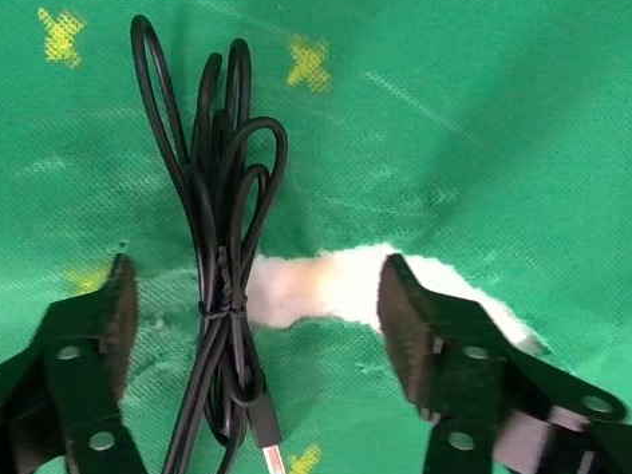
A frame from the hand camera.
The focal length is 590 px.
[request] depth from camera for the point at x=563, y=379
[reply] Roughly 115 mm from the viewpoint.
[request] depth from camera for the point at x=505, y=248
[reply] Roughly 185 mm from the viewpoint.
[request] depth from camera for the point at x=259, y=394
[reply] Roughly 170 mm from the viewpoint.
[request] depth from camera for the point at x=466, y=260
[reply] Roughly 183 mm from the viewpoint.
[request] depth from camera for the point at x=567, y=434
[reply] Roughly 107 mm from the viewpoint.
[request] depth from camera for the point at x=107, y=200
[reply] Roughly 157 mm from the viewpoint.
